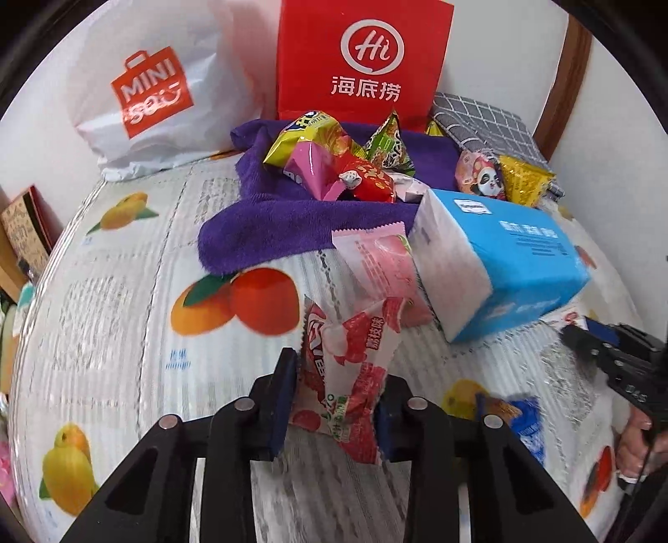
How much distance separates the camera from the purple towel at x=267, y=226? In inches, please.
6.1 in
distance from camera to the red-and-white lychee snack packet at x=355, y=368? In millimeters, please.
85 mm
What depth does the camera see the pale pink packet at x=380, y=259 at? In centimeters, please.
15.5 cm
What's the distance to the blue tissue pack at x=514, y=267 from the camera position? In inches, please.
4.6 in
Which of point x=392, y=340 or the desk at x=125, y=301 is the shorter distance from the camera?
point x=392, y=340
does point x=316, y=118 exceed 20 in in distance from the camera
nope
